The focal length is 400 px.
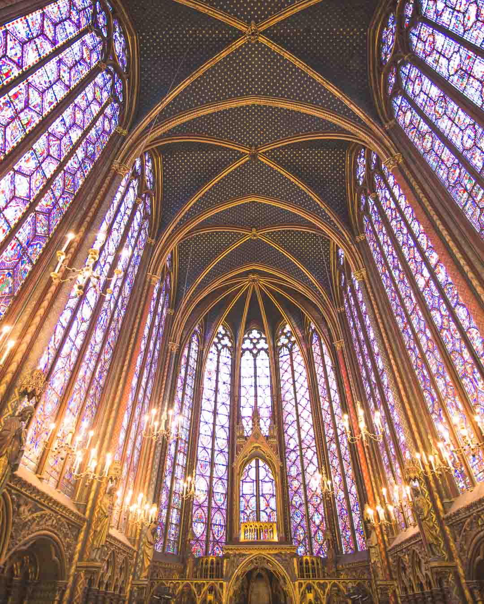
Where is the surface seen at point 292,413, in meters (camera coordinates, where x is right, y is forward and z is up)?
(3.10, 24.45, -6.86)

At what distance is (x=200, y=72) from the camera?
1536 cm

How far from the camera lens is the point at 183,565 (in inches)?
727

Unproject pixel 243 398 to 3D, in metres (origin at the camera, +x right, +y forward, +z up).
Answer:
(0.07, 25.55, -6.22)

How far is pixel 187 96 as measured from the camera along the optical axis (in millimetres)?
16078

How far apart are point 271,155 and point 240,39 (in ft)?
17.8

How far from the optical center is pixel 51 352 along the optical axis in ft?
34.8

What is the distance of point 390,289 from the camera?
15.4m

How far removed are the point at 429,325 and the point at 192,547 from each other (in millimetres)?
15691

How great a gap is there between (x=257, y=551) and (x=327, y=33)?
827 inches

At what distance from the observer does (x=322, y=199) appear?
65.3ft

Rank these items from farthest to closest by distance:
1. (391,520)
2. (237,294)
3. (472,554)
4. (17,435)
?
(237,294) > (391,520) > (472,554) > (17,435)

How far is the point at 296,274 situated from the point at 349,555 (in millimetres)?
14949

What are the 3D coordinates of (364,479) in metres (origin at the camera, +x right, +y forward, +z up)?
(5.18, 16.89, -7.53)

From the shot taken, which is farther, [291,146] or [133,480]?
[291,146]

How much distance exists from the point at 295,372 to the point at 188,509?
1052 centimetres

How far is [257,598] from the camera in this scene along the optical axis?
56.4 feet

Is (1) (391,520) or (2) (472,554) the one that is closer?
(2) (472,554)

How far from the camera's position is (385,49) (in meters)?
14.6

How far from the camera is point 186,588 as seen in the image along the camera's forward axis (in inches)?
639

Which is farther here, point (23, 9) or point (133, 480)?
point (133, 480)

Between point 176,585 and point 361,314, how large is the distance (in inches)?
552

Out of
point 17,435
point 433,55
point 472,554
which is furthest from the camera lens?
point 433,55
